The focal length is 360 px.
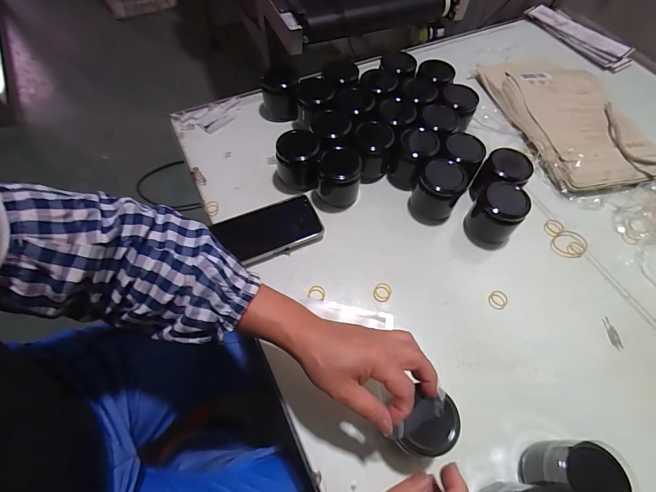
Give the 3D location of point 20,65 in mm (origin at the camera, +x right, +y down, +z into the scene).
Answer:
(-1467, -862, 1678)

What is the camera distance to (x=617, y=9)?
1204 mm

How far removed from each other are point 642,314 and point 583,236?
0.420 feet

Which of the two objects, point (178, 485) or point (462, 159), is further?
point (462, 159)

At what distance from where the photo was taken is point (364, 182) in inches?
23.19

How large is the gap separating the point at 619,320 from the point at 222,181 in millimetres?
604

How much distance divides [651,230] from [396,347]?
0.502 m

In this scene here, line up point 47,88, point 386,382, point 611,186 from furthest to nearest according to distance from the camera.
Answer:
point 47,88 > point 611,186 > point 386,382

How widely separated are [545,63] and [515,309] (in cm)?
53.6

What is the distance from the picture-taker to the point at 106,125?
1574 mm

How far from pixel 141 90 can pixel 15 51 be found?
64.9cm

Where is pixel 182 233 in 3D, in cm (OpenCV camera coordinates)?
(-13.7, -1.2, 33.6)

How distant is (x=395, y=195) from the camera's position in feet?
1.898

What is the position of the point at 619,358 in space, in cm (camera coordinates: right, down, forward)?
(36.5, 14.0, 45.4)

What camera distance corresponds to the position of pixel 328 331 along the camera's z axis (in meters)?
0.338

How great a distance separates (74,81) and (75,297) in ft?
6.326

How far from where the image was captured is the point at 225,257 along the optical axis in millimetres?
331

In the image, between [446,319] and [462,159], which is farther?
[462,159]

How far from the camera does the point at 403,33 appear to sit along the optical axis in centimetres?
81.1

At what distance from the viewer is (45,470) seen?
1.266 feet

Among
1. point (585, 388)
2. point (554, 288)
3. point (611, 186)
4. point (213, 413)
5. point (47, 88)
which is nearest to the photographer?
point (585, 388)

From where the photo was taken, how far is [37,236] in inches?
9.74
